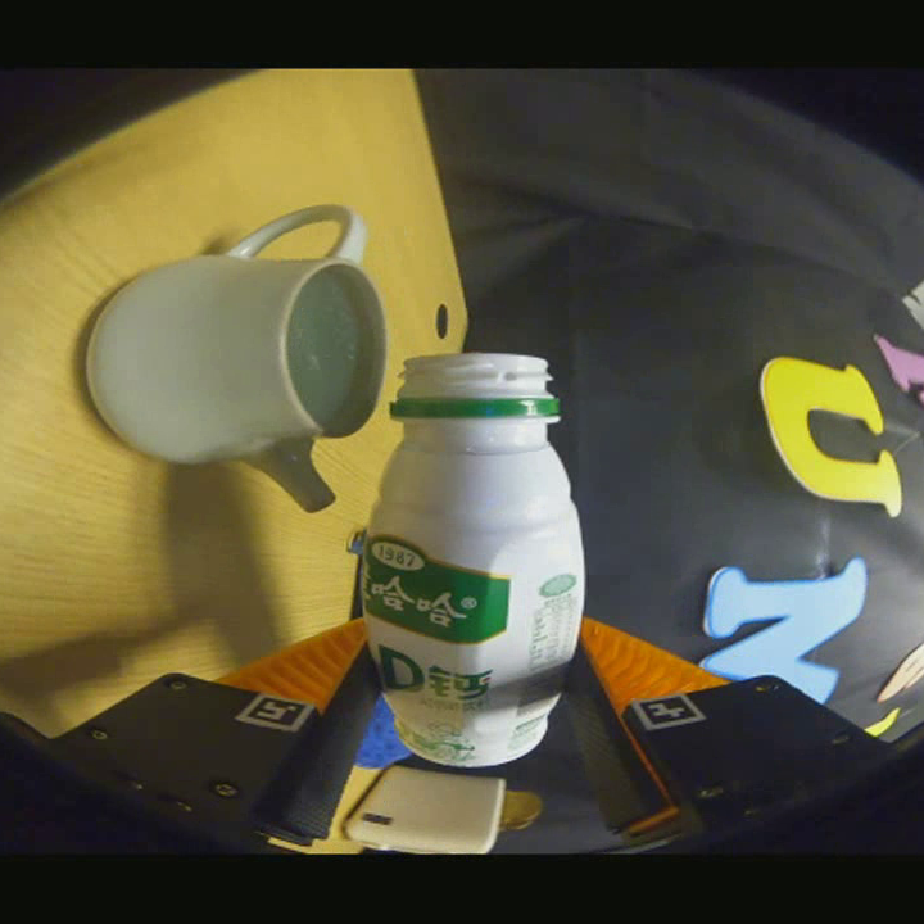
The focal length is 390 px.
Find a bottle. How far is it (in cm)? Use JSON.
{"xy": [471, 560], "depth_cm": 8.2}
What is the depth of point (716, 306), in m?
0.453
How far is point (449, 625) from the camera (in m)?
0.086
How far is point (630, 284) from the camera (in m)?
0.482
